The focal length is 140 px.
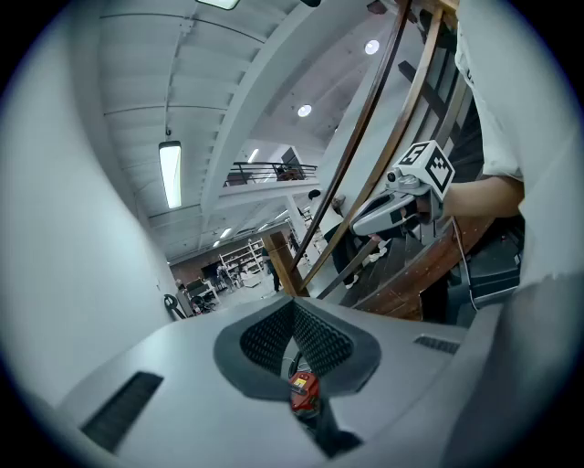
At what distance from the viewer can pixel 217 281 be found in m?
5.24

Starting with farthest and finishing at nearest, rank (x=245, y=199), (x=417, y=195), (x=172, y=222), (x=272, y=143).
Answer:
(x=272, y=143) > (x=245, y=199) > (x=172, y=222) > (x=417, y=195)

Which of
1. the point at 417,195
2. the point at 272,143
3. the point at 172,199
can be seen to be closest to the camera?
the point at 417,195

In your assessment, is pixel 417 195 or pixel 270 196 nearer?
pixel 417 195

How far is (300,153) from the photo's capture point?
5.95 metres

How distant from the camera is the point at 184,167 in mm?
1465

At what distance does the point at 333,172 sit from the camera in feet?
6.75

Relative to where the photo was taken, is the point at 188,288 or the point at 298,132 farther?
the point at 298,132

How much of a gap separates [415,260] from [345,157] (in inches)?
27.98

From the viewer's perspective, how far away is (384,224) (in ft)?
0.64

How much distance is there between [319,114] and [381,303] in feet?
22.75

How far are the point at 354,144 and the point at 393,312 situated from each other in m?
1.12

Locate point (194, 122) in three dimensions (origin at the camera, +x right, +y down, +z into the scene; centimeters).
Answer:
(-96.8, -108.7, 97.1)

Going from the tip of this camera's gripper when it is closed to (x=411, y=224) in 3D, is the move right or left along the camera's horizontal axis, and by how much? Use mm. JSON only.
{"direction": "right", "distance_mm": 196}

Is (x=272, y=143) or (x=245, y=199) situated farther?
(x=272, y=143)

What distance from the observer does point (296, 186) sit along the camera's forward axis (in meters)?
4.51

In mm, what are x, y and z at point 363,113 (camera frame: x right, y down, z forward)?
(336, -556, 486)

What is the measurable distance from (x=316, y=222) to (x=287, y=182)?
12.002 feet

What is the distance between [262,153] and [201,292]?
6.00 m

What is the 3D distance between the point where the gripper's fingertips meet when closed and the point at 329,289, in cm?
102.6

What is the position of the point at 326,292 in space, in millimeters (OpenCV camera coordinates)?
(276, 503, 1051)

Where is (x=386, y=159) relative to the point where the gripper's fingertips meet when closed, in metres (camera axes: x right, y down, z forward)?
(0.416, -0.378, 0.397)

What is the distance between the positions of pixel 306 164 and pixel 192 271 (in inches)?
265.53

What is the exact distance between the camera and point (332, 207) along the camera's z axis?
190.9 cm

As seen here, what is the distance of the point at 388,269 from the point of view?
39.53 inches

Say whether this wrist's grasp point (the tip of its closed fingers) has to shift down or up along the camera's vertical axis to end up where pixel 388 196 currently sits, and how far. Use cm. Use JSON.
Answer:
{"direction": "up", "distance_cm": 11.8}

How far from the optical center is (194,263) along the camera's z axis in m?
5.11
